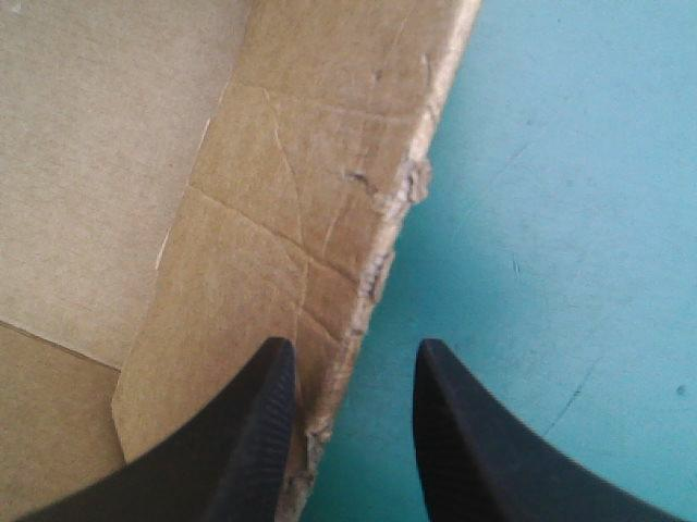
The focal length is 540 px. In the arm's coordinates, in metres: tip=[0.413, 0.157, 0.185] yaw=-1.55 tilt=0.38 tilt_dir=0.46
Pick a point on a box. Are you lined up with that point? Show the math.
Box: at (214, 163)
Where the gripper would land: (353, 377)
Offset right in the picture ≈ -0.065 m
Offset up in the picture ≈ 0.057 m
Picture right, in the arm's axes = (cos(yaw), sin(yaw)) = (cos(-1.55), sin(-1.55)) = (0.021, -1.000)
Picture up, in the arm's axes = (-sin(yaw), cos(yaw)) = (1.000, 0.021)
Move = offset right × picture right + offset up × picture up = -0.065 × (0.021, -1.000) + 0.057 × (1.000, 0.021) = (0.056, 0.066) m
New position = tip + move = (0.413, 0.157) + (0.056, 0.066) = (0.469, 0.223) m
Distance to move = √(0.056² + 0.066²) = 0.087 m
Lined up (within 0.02 m)? 0.087 ≥ 0.02, so no
